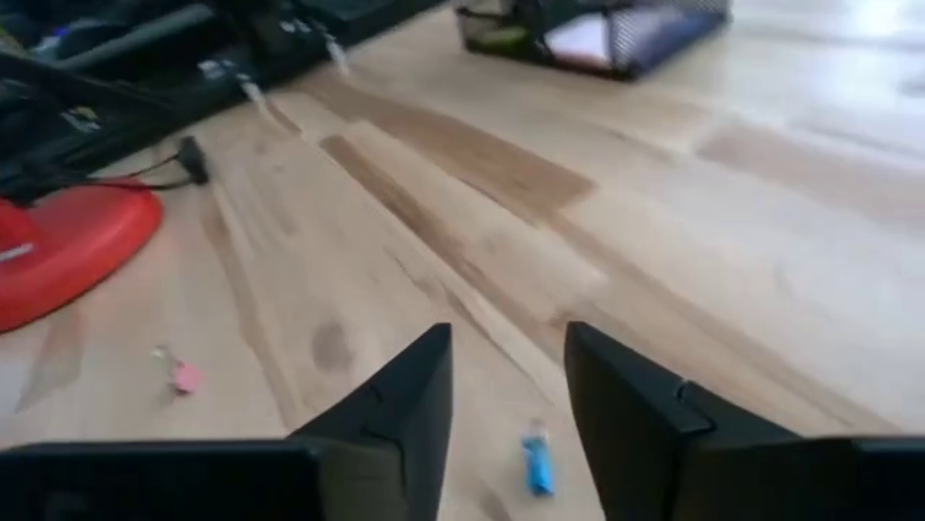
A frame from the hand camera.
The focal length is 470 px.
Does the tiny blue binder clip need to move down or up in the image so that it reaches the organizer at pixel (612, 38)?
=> up
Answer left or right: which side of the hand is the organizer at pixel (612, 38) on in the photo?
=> right
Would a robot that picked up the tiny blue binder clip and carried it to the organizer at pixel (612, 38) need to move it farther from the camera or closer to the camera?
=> farther
